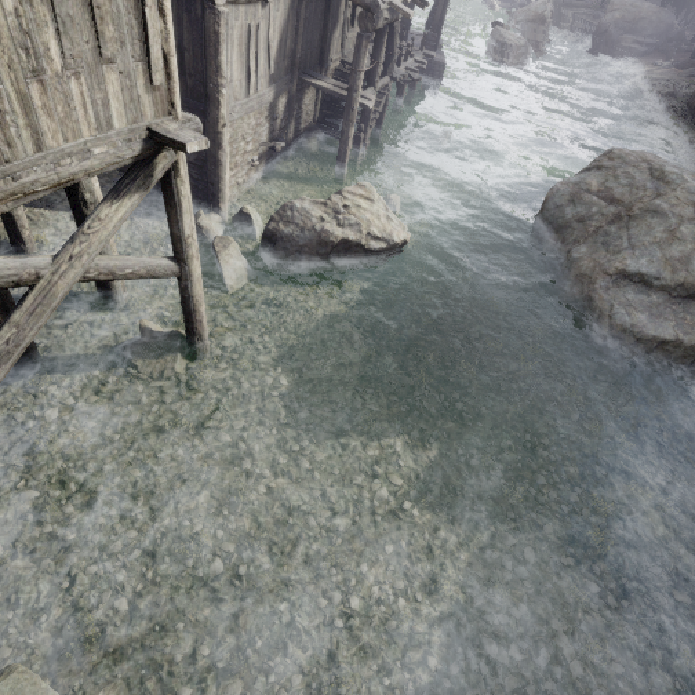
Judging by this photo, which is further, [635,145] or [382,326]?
[635,145]

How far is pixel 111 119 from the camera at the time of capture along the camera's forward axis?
5178mm

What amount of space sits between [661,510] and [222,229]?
11901mm

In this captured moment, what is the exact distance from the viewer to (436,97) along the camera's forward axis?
26.7 metres

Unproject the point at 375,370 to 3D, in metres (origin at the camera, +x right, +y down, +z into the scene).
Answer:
(0.61, 0.53, 10.09)

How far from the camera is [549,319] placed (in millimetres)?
12900

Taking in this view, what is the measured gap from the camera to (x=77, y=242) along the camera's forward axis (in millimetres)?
5402

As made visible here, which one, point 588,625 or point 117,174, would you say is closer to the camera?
point 588,625

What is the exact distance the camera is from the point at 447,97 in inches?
1066

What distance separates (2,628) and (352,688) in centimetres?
455

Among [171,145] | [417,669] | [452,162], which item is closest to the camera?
[171,145]

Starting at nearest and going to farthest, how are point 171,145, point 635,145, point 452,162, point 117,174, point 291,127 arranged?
point 171,145
point 117,174
point 291,127
point 452,162
point 635,145

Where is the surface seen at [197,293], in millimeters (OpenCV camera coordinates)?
(-2781, -998, 8041)

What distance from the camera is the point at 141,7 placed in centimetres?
501

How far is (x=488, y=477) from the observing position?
8619mm

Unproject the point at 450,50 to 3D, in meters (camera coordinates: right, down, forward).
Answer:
(8.34, -24.43, 37.26)

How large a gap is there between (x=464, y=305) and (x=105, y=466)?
31.7 feet

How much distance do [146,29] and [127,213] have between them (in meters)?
2.13

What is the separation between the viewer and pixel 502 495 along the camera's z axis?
840 centimetres

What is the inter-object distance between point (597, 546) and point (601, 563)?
0.96ft

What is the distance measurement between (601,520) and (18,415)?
34.7 ft

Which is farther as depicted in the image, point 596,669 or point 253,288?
point 253,288

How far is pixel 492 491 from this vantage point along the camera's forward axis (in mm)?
8428
